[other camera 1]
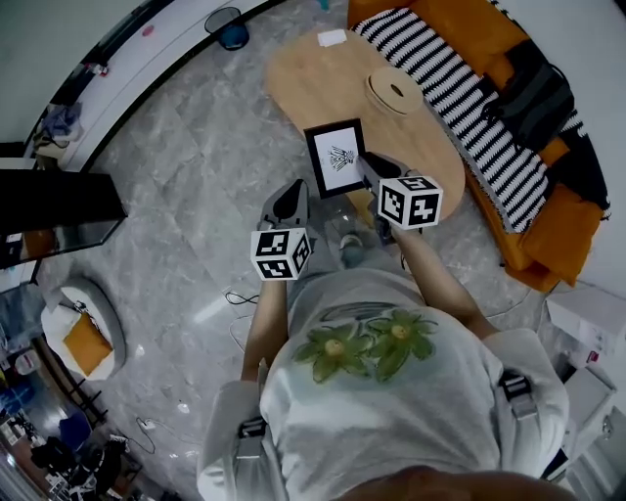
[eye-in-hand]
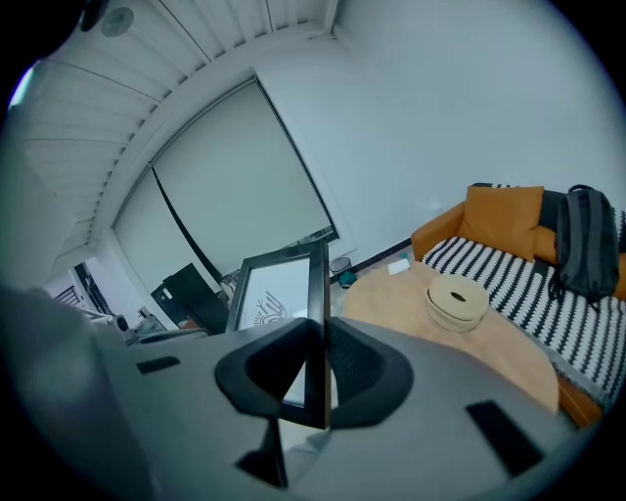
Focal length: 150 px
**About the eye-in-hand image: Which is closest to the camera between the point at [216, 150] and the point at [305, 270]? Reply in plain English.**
The point at [305, 270] is nearer.

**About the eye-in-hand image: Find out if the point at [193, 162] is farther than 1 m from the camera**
yes

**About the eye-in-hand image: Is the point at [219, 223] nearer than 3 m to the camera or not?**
yes

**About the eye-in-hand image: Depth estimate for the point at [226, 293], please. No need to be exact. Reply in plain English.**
About 1.7 m.

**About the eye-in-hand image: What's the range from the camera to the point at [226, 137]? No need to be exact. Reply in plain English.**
Estimated at 1.3 m.

